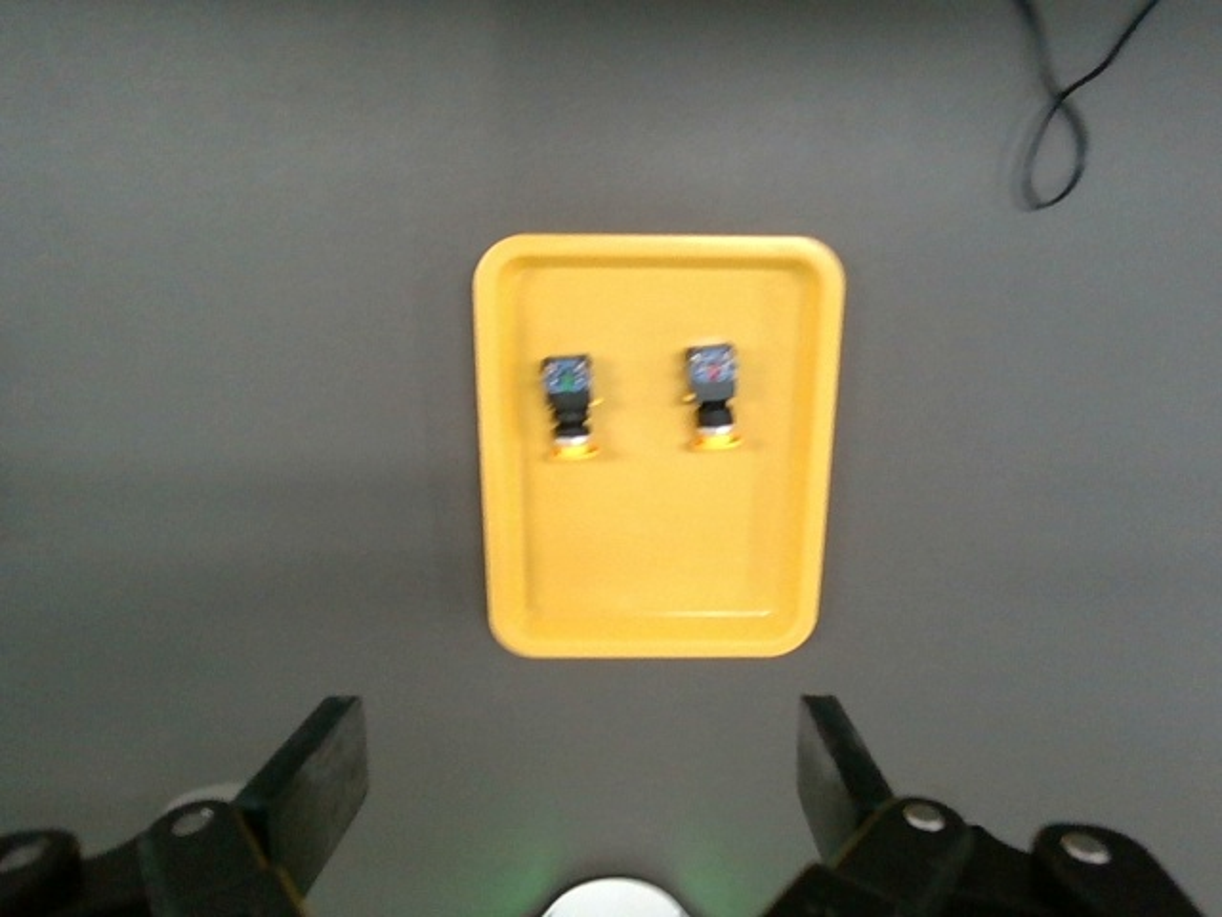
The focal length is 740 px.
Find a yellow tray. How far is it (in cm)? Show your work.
Pixel: (646, 549)
Endpoints: (658, 237), (658, 656)
Size in the image = 656 - 237 = 419 px
Actual size ≈ 33.2 cm
Distance = focal length · actual size / size in the image = 740 · 33.2 / 419 = 58.6 cm
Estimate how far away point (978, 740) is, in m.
0.67
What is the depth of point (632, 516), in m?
0.61
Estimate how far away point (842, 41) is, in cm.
51.5
